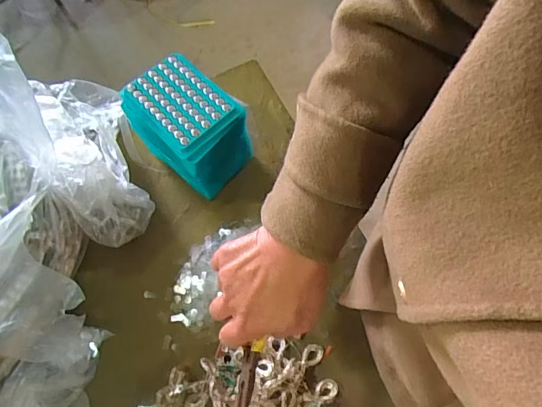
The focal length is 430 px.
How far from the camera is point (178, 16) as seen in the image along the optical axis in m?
1.678

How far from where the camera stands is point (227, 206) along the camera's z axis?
603mm

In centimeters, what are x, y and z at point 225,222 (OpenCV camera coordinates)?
(-6.3, 2.7, 59.8)

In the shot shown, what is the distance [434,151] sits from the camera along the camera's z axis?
8.42 inches

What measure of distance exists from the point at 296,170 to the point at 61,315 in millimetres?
253

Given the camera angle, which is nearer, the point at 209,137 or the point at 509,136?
the point at 509,136

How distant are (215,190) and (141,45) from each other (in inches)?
51.73

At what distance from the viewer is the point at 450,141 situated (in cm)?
20.3

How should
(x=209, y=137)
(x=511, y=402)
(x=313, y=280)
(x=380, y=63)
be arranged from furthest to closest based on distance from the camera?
(x=209, y=137) → (x=313, y=280) → (x=380, y=63) → (x=511, y=402)

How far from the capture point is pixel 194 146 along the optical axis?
1.595ft

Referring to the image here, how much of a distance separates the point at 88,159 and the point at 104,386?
0.279 meters

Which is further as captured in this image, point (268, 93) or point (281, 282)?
point (268, 93)

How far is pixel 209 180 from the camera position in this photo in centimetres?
55.1

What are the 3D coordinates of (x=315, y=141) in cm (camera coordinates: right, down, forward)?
(3.1, -4.3, 29.6)

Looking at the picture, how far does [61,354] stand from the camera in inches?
19.95

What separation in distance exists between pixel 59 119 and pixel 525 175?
559 millimetres

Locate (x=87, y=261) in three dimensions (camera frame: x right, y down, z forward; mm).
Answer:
(-241, 76, 566)

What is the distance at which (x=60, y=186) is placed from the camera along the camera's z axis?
1.727 feet

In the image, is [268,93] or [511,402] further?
[268,93]

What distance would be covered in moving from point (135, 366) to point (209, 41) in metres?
1.335

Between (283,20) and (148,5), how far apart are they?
1.744 feet

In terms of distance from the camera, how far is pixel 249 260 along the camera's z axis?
0.338m

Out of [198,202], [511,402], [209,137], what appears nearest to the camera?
[511,402]
